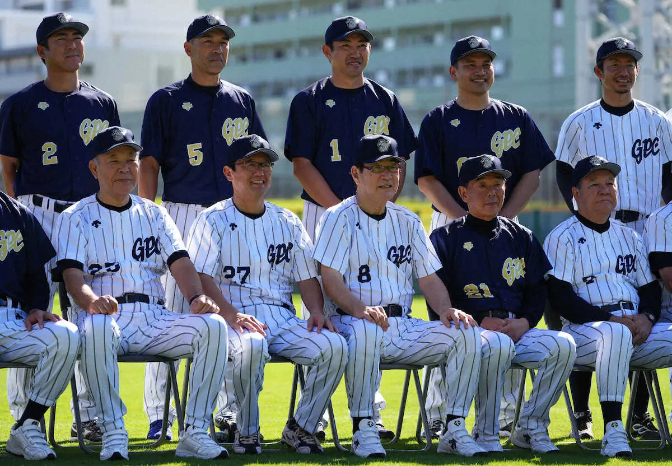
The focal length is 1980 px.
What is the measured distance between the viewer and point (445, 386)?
1109 cm

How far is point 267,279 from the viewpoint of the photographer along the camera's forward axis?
1123 centimetres

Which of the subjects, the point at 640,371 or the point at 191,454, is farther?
the point at 640,371

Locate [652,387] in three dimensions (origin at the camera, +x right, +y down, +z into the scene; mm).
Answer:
(1839, 896, 11469)

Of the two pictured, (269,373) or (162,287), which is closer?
(162,287)

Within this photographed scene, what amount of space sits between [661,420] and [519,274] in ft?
3.85

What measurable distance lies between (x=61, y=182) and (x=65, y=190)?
0.06 metres

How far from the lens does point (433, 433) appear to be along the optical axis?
12.0 metres

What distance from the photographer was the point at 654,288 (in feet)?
38.9

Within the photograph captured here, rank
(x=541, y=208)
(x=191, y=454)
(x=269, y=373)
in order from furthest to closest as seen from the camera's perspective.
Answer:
1. (x=541, y=208)
2. (x=269, y=373)
3. (x=191, y=454)

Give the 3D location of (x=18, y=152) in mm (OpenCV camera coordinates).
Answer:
(-1980, -502, 12328)

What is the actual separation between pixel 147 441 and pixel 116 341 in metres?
1.69

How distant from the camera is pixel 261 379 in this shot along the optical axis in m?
10.5

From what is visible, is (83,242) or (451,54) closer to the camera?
(83,242)

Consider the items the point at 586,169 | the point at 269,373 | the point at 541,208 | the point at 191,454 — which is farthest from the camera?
the point at 541,208

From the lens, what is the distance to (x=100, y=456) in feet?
32.2

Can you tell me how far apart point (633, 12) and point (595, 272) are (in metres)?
29.3

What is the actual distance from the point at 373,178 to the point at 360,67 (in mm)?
1640

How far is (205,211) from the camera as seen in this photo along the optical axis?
11.3 metres

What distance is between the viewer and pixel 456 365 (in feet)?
34.8

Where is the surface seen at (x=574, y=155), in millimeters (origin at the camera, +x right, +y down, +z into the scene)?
(1571, -511, 13023)

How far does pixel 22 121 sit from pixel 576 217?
3468 mm

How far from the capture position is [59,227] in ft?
35.5
